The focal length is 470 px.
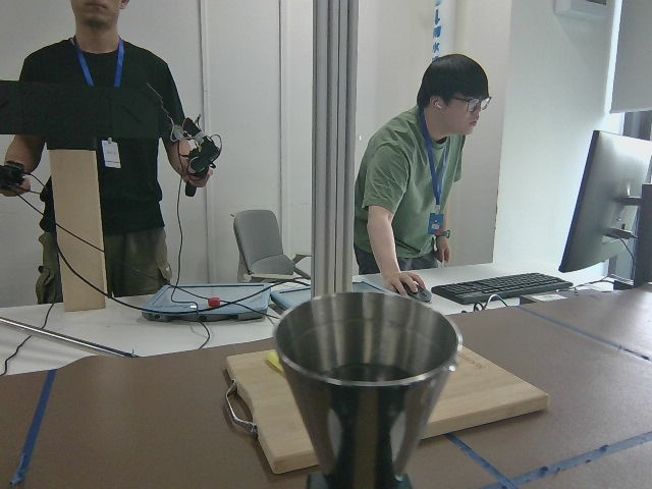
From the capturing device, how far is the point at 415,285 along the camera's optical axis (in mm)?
1301

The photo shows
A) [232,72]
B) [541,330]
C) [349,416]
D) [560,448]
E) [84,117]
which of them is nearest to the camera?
[349,416]

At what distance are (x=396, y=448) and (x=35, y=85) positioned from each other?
3.992 ft

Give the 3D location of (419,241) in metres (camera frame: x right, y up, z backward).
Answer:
(0.339, 0.019, -1.732)

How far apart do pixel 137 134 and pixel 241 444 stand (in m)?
0.92

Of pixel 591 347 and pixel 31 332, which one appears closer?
pixel 591 347

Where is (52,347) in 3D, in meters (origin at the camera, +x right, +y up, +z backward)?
(-0.553, -0.203, -0.955)

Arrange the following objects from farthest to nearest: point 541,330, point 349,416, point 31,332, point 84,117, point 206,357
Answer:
point 84,117
point 31,332
point 541,330
point 206,357
point 349,416

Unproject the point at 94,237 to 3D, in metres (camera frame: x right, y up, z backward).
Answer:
(-0.574, 0.023, -1.170)

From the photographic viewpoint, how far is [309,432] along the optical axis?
166 mm

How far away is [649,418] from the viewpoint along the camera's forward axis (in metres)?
0.53

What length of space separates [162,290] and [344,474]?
116.8cm

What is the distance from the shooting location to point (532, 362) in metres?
0.67

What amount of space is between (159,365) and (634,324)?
792 mm

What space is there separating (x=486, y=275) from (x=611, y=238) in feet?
1.47

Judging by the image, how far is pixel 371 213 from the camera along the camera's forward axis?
1505 millimetres

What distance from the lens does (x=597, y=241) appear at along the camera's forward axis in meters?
1.14

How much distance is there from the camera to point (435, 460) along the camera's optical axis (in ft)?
1.47

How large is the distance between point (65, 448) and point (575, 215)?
1.02 meters

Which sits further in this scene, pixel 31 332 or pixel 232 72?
pixel 232 72

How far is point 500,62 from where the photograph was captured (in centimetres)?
236.0

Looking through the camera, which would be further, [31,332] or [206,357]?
[31,332]

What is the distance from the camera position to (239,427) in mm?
499
